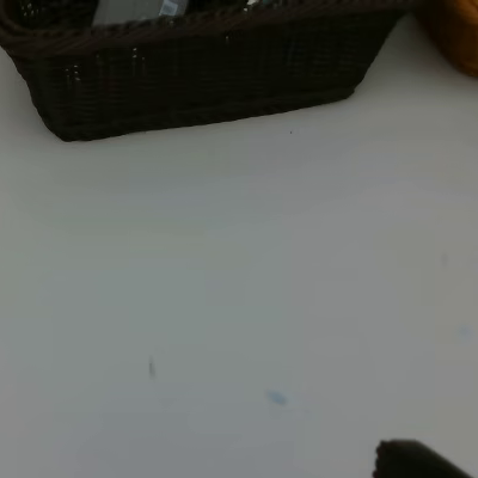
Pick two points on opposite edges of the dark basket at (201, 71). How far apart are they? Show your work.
Real span: about 25.9 cm
Edges: (18, 71), (367, 71)
Span in pixels = 367 - 18 = 349 px
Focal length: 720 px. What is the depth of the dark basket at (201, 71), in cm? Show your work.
Depth = focal length * real span / span in pixels = 720 * 25.9 / 349 = 53.4 cm
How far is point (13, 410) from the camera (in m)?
0.422
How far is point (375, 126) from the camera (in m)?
0.583
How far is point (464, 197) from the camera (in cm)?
53.2
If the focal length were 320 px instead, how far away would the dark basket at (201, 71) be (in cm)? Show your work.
Depth = focal length * real span / span in pixels = 320 * 25.9 / 349 = 23.7 cm
